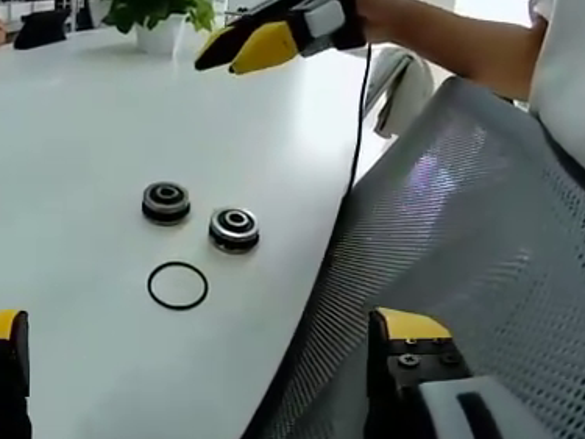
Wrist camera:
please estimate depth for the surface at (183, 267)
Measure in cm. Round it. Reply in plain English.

Roughly 24 cm from the viewpoint.

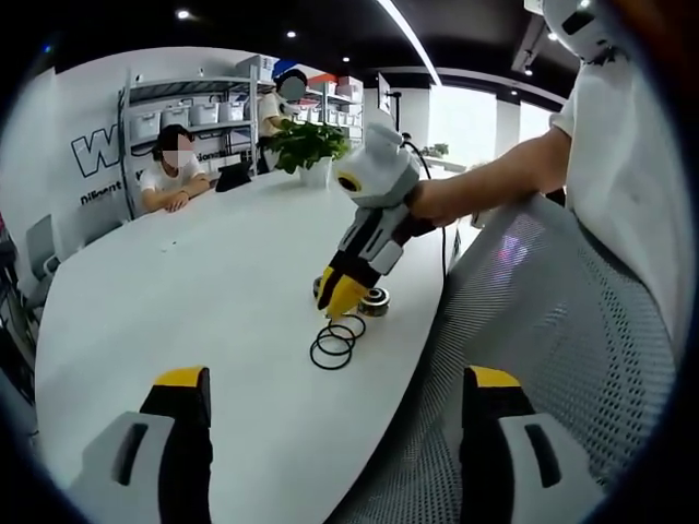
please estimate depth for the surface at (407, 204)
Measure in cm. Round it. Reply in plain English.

Roughly 23 cm from the viewpoint.

